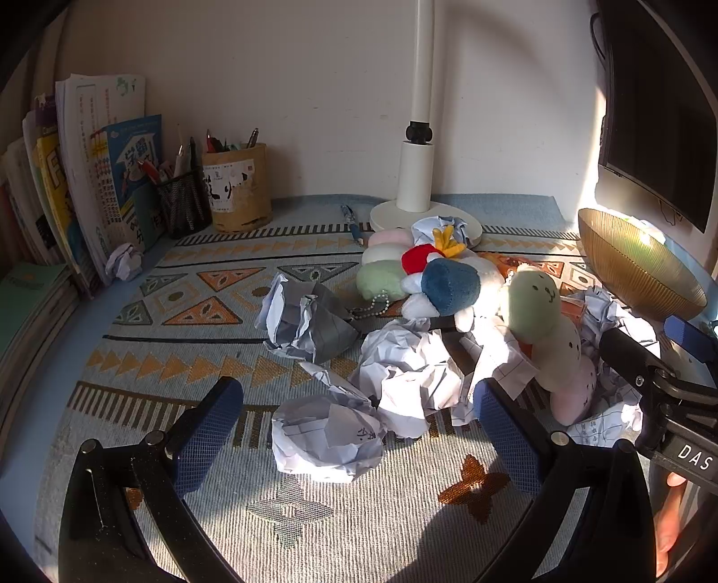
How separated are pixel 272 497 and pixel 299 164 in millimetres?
432

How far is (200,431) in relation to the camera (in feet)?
0.225

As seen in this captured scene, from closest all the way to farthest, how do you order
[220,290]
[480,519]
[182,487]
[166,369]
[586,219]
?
[182,487] < [480,519] < [166,369] < [220,290] < [586,219]

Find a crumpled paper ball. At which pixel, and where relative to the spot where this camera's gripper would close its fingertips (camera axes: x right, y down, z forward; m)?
(326, 437), offset (-0.012, 0.021, -0.029)

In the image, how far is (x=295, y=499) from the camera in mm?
114

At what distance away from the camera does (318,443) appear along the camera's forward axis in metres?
0.103

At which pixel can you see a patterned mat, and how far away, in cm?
(189,310), 23.1 cm

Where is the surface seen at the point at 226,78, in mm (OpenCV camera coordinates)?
(-202, -345, 290)

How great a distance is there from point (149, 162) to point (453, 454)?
506 millimetres

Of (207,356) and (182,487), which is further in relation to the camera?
(207,356)

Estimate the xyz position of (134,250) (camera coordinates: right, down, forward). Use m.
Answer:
(-0.292, -0.065, 0.274)

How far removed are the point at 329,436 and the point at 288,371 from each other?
0.088 metres

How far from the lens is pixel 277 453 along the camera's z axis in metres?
0.110

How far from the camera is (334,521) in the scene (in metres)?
0.105

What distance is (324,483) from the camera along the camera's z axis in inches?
4.83

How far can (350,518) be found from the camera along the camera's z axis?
4.21 inches

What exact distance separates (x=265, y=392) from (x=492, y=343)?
14.2 cm

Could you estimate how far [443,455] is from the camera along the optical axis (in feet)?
0.438

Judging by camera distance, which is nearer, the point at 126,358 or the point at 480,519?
the point at 480,519
